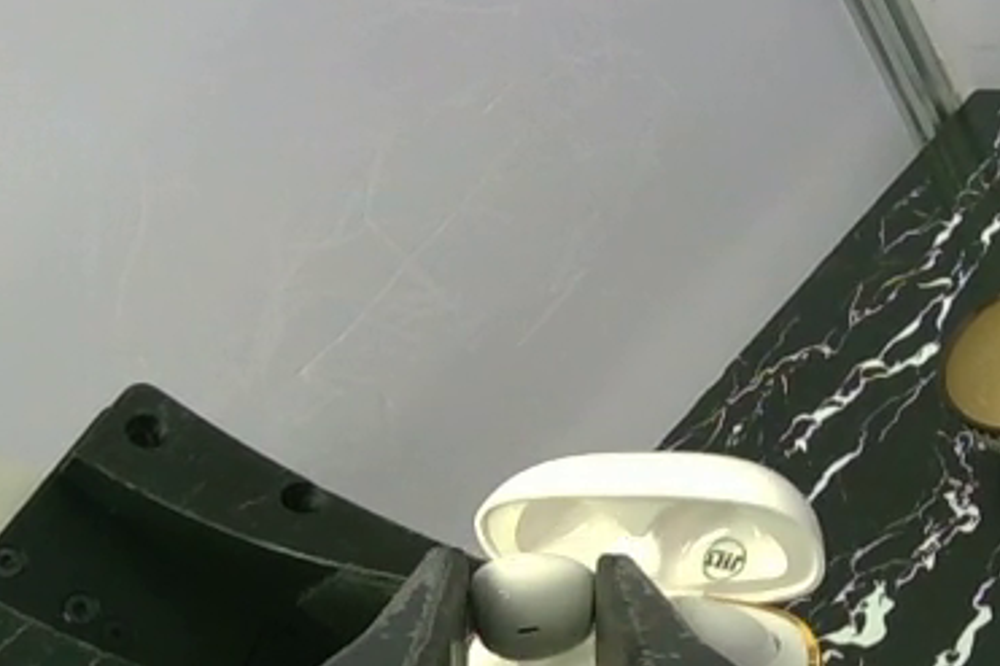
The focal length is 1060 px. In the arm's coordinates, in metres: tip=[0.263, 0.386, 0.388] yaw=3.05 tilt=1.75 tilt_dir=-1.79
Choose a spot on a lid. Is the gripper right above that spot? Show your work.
Lid: pixel (653, 524)
Going straight down, the gripper lands at: (528, 577)
Gap right in the image ≈ 0.017 m
Gap up in the image ≈ 0.007 m
Image right, in the arm's axes = (cos(yaw), sin(yaw)) = (cos(3.05), sin(3.05)) = (-0.996, 0.091)
Image up, in the arm's axes = (-sin(yaw), cos(yaw)) = (-0.091, -0.996)
Move = gap right × image right + gap up × image up = 0.017 × (-0.996, 0.091) + 0.007 × (-0.091, -0.996) = (-0.018, -0.005) m
New position = tip + move = (0.263, 0.386) + (-0.018, -0.005) = (0.245, 0.381) m
Distance to move = √((-0.018)² + (-0.005)²) = 0.019 m
Lined up (within 0.02 m)? 0.019 < 0.02, so yes
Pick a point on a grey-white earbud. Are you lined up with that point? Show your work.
Grey-white earbud: pixel (537, 599)
Going straight down, the gripper lands at: (528, 577)
Gap right in the image ≈ 0.003 m
Gap up in the image ≈ -0.006 m
Image right, in the arm's axes = (cos(yaw), sin(yaw)) = (cos(3.05), sin(3.05)) = (-0.996, 0.091)
Image up, in the arm's axes = (-sin(yaw), cos(yaw)) = (-0.091, -0.996)
Move = gap right × image right + gap up × image up = 0.003 × (-0.996, 0.091) + (-0.006) × (-0.091, -0.996) = (-0.002, 0.006) m
New position = tip + move = (0.263, 0.386) + (-0.002, 0.006) = (0.261, 0.392) m
Distance to move = √((-0.002)² + 0.006²) = 0.006 m
Lined up (within 0.02 m)? 0.006 < 0.02, so yes
